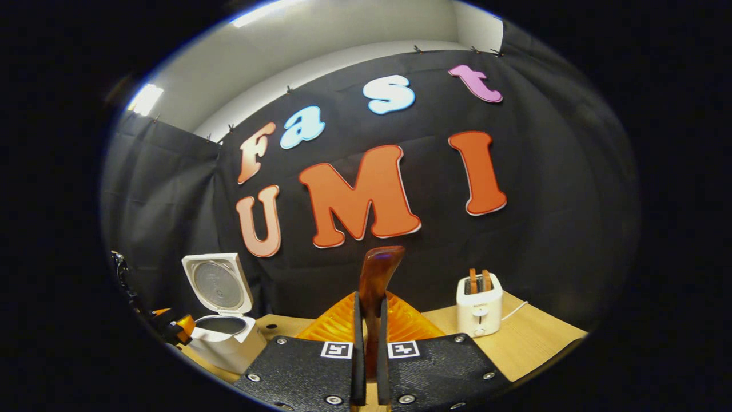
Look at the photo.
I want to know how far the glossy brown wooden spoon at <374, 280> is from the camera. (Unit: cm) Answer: The depth is 11.3 cm.
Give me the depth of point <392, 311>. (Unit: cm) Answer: I'd estimate 10.5 cm.
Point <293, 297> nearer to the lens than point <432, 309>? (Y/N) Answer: N.
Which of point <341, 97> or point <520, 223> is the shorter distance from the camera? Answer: point <520, 223>
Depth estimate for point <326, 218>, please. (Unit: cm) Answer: About 60.5 cm from the camera.
